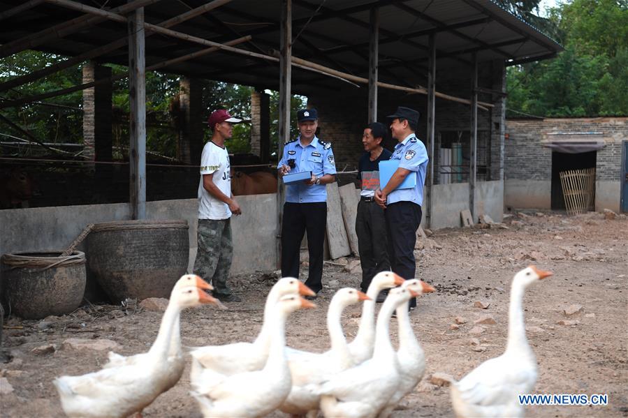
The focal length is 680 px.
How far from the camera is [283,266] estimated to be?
725 centimetres

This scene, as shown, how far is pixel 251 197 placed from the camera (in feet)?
29.7

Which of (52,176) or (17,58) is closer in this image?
(52,176)

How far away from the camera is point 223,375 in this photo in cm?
326

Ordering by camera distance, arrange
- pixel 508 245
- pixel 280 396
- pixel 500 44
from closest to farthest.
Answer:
pixel 280 396 < pixel 508 245 < pixel 500 44

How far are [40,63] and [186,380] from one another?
16.5 meters

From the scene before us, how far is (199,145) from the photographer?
17.6 metres

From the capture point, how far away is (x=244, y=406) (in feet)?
9.95

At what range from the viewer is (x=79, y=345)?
4945 mm

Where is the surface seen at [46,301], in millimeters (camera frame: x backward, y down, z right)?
(-5906, 802, -2327)

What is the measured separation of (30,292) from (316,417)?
3.41 m

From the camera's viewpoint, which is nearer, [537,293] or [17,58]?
[537,293]

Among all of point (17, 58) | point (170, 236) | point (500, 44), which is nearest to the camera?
point (170, 236)

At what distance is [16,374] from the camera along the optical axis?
438 centimetres

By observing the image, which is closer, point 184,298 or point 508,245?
point 184,298

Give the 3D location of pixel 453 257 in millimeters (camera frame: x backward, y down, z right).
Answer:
(-11016, 793, 2255)

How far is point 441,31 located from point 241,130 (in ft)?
37.3

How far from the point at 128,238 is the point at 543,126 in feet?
59.6

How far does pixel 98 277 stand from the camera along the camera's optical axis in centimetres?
655

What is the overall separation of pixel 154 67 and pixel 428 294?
4.35 m

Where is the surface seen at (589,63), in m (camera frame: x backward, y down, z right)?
(-28.50, -6.10, 11.55)

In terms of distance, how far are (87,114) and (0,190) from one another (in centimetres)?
471

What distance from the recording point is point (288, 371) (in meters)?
3.10
